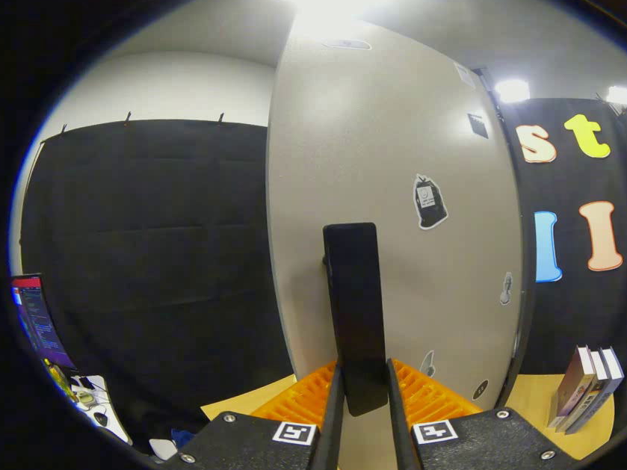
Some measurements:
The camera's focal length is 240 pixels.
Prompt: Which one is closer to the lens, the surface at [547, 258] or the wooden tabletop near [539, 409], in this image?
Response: The wooden tabletop near [539, 409].

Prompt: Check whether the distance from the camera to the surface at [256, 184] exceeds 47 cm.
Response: yes

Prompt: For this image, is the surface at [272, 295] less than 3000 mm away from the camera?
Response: yes

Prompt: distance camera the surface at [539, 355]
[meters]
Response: Maybe 0.491 m.

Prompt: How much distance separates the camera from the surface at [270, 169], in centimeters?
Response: Somewhere near 13.6 cm.

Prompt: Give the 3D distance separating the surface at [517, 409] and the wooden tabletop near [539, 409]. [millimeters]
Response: The distance is about 67 mm.

